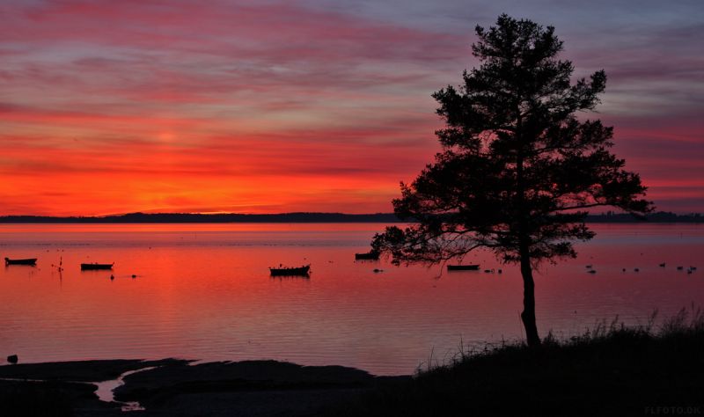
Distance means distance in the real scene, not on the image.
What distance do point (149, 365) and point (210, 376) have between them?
21.0 feet

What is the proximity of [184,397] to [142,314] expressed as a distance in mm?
39284

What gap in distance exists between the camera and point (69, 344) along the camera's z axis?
4850 cm

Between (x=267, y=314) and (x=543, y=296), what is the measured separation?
3143 centimetres

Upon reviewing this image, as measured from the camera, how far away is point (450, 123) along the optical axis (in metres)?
30.4

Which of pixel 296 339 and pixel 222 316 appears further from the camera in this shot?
pixel 222 316

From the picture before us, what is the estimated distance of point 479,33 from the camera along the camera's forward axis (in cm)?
3016

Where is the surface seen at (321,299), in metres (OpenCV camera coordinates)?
(-3.39, 10.16, 77.62)

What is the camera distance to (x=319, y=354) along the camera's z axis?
143 ft

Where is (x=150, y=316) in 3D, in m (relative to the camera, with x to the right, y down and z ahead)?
(-18.64, 9.99, 64.50)

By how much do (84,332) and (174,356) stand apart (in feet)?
48.2

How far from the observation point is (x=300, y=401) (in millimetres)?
25234

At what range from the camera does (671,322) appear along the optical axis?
21.4m

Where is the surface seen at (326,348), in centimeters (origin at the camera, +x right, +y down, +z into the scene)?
(-166, 927, 4597)

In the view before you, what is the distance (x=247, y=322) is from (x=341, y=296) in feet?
71.1

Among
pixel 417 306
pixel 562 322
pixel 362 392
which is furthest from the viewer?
pixel 417 306

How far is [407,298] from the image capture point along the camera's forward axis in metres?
76.4

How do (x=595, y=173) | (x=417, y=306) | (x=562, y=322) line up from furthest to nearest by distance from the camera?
(x=417, y=306) → (x=562, y=322) → (x=595, y=173)

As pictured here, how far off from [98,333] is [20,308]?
21937 millimetres

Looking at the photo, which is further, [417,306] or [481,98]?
[417,306]

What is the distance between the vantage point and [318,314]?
64250 millimetres

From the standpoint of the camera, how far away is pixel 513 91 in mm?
29578
